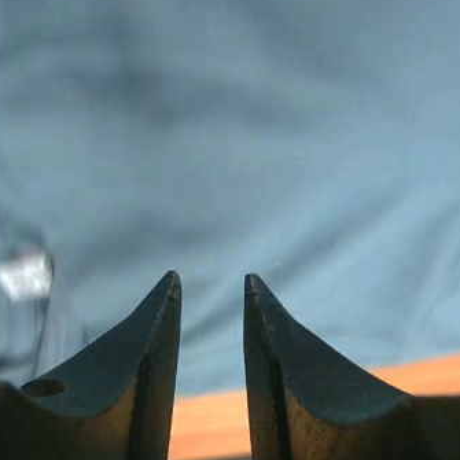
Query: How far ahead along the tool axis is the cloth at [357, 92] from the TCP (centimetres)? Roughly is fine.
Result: About 7 centimetres.
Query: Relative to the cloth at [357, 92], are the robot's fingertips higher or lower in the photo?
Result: Lower.
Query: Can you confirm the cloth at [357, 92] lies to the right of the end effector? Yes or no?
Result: Yes.
